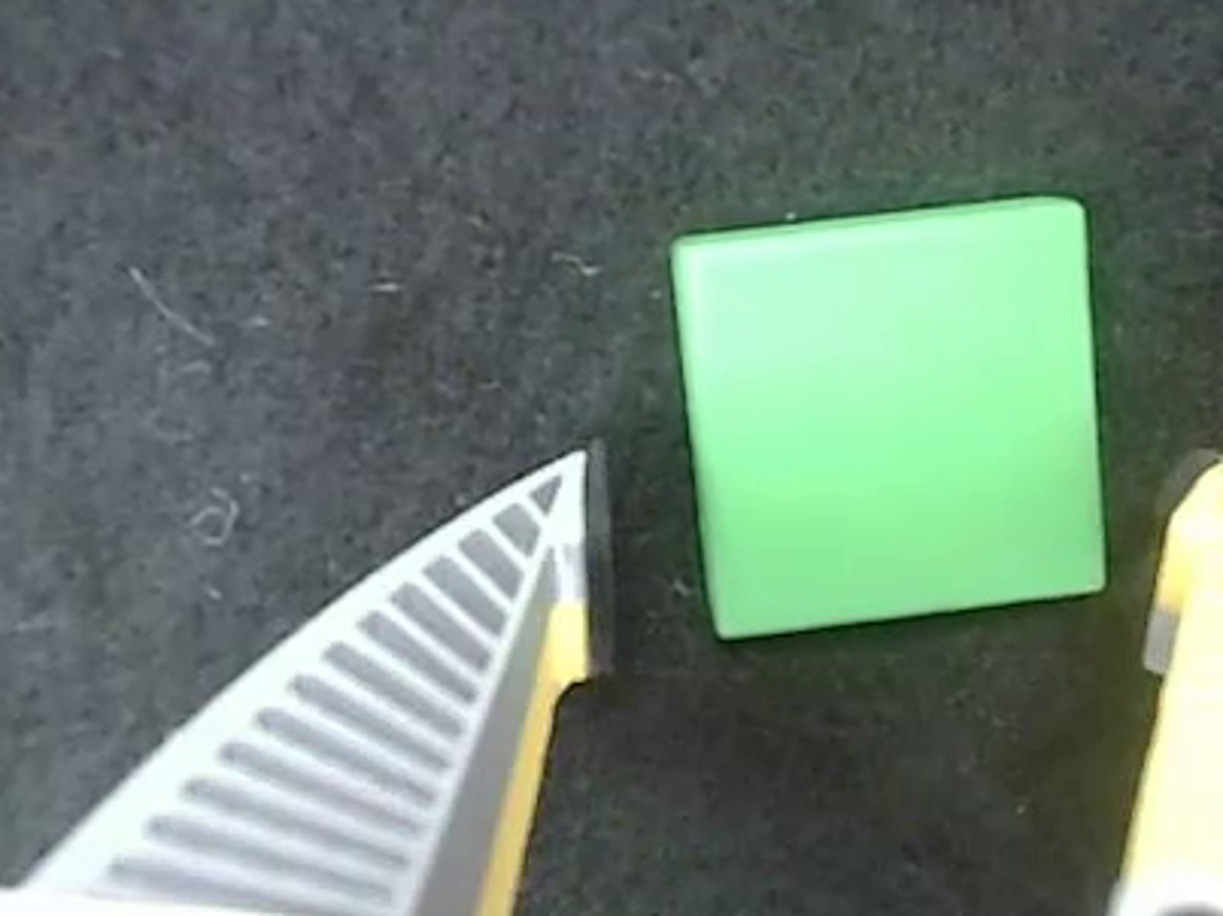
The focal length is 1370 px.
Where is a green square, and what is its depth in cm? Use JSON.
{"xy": [890, 414], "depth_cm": 12.7}
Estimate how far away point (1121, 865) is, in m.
0.144
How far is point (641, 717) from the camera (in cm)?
13.9
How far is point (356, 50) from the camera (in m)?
0.130
